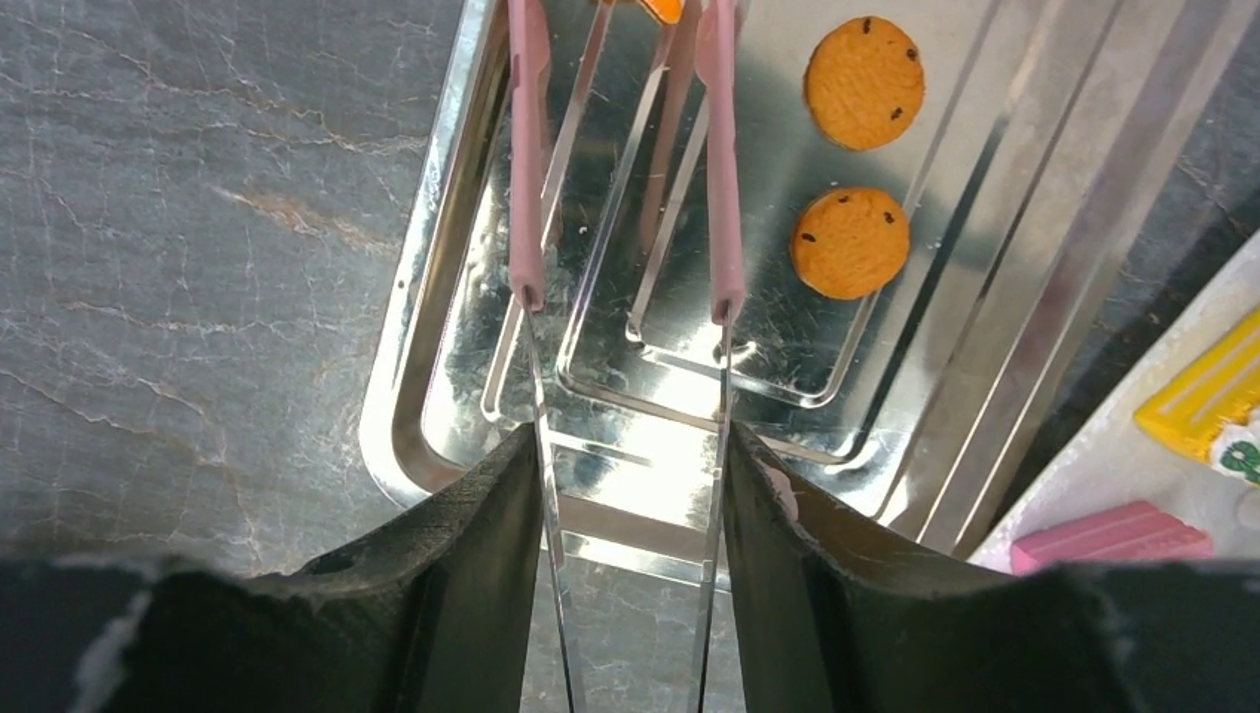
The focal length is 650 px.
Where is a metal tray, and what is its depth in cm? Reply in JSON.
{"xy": [895, 385], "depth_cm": 26.3}
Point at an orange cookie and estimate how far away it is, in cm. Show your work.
Position in the image: (864, 75)
Endpoints: (820, 128), (910, 39)
Span in the image = sqrt((910 - 820)**2 + (128 - 39)**2) = 127 px
True span ~ 4.2 cm
Distance = focal length * true span / span in the image = 650 * 4.2 / 127 = 21.5 cm
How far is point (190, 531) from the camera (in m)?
0.255
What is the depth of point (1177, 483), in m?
0.284
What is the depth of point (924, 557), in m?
0.077
